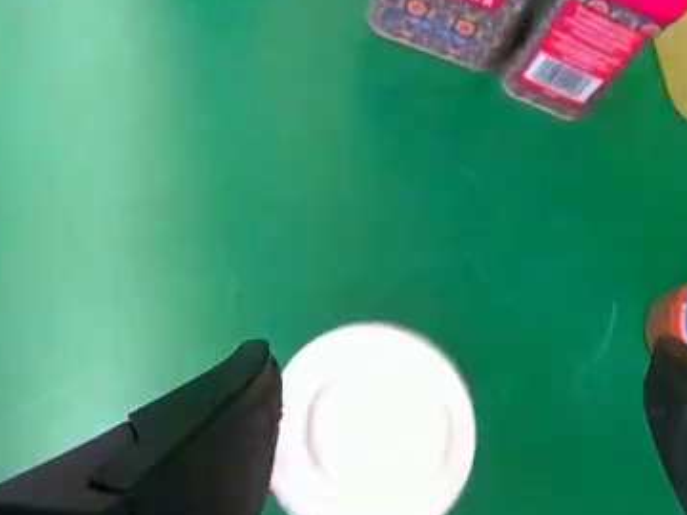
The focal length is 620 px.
What's the depth to the point at (0, 420)?
Options: 39.6 in | 18.3 in | 8.5 in | 85.6 in
=> 8.5 in
What is the distance between the camera and the point at (502, 336)?
Options: 18.3 in | 9.8 in
=> 9.8 in
For the log: distance between the point at (27, 458) and the point at (300, 283)?
Options: 4.3 in | 7.1 in
=> 4.3 in
Does the point at (407, 483) appear deeper in the image than the point at (647, 14)?
Options: No | Yes
=> No
Can you tell me whether the point at (10, 84) or the point at (27, 458) is closer to the camera?
Options: the point at (27, 458) | the point at (10, 84)
=> the point at (27, 458)
Not the pixel distance, the real one: how far is the point at (647, 14) from the point at (407, 483)?
Options: 7.5 in | 3.1 in | 1.9 in | 4.8 in
=> 7.5 in
Estimate the camera's range to the point at (300, 283).
Options: 5.6 in | 9.6 in
=> 9.6 in
